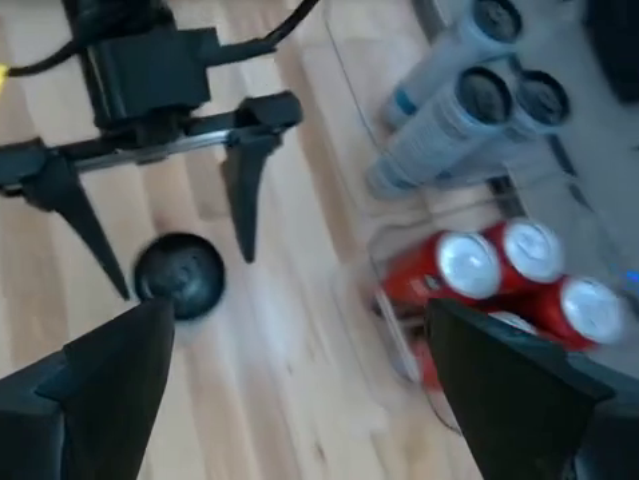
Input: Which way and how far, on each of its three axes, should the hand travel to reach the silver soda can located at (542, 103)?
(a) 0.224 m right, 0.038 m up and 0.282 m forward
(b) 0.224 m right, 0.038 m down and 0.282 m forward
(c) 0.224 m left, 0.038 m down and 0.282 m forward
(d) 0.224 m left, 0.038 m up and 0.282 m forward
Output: (a) 0.224 m right, 0.038 m up and 0.282 m forward
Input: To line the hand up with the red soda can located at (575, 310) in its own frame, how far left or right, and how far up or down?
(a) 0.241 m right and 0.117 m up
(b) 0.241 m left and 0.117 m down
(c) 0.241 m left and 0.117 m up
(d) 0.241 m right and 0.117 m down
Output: (d) 0.241 m right and 0.117 m down
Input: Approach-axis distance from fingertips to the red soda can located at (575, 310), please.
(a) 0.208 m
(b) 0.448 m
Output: (a) 0.208 m
